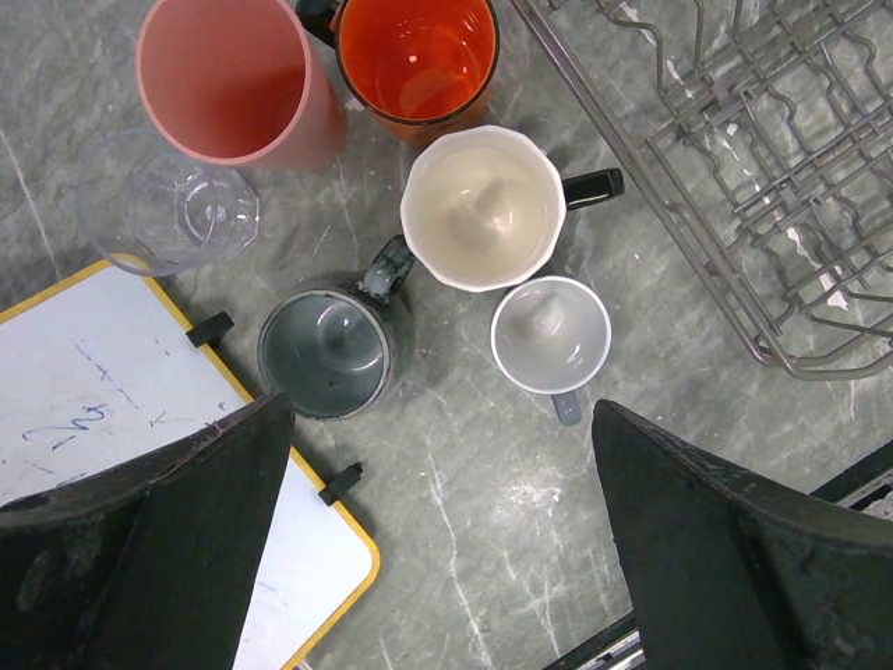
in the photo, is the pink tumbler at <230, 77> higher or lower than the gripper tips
higher
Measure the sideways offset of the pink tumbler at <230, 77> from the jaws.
0.128 meters to the left
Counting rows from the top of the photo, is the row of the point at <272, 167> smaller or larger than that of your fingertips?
smaller
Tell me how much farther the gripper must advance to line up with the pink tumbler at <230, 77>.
0.234 meters
